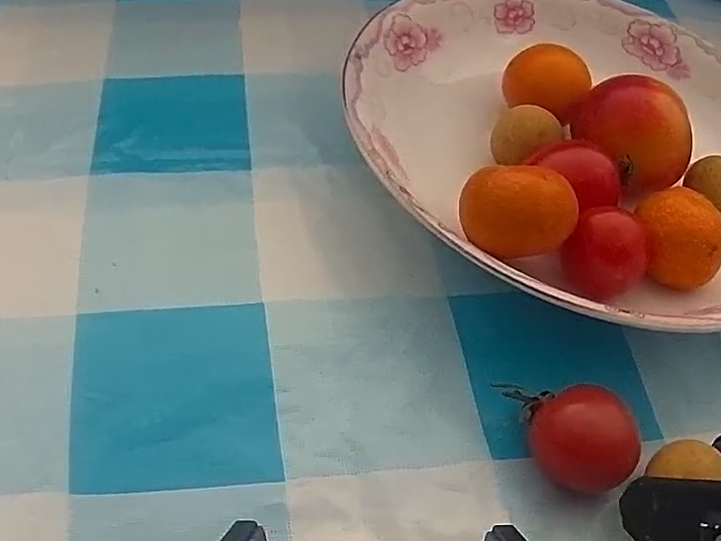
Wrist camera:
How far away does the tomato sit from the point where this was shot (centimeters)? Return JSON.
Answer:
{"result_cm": 18.6}
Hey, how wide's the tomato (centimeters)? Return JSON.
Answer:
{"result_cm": 2.9}
